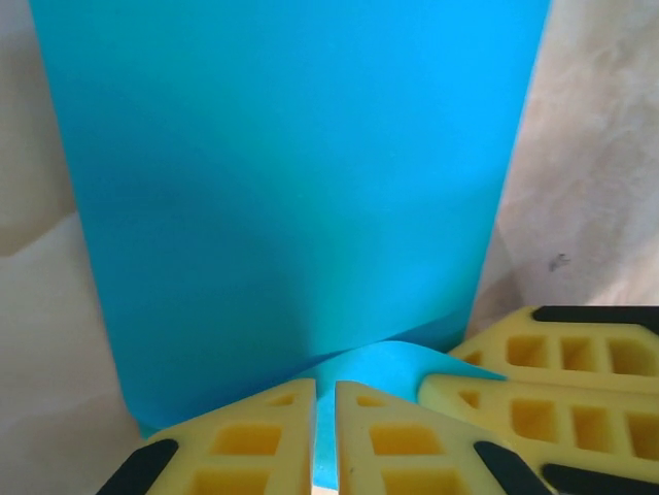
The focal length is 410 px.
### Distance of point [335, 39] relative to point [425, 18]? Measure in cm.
2.3 centimetres

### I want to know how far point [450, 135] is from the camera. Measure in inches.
3.9 inches

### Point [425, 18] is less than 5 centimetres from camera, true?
No

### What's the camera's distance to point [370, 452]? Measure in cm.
6.1 centimetres

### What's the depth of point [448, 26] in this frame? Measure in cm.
8.8 centimetres

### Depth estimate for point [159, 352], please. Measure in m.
0.076 metres

